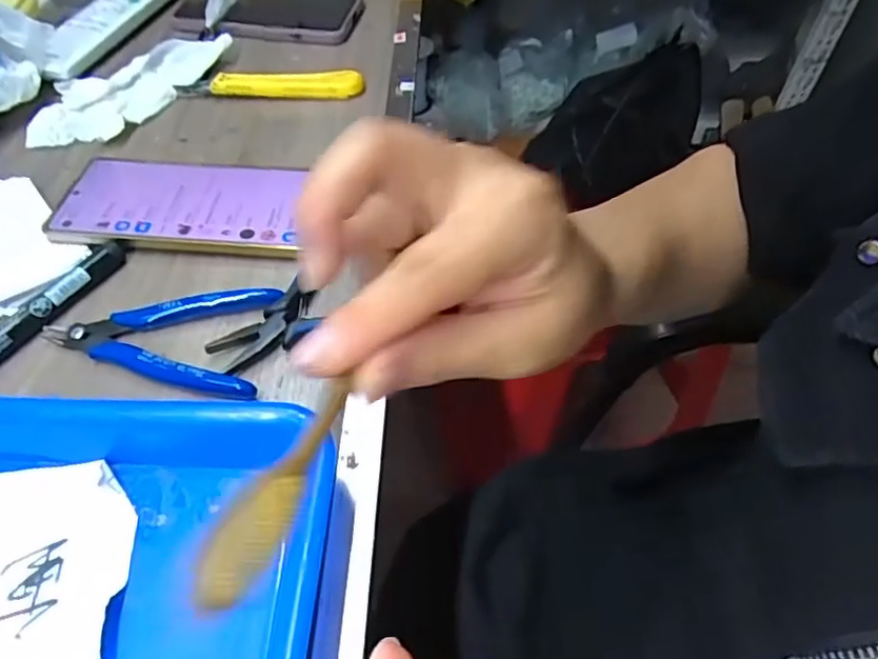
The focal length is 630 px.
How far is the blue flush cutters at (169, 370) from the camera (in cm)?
33.3
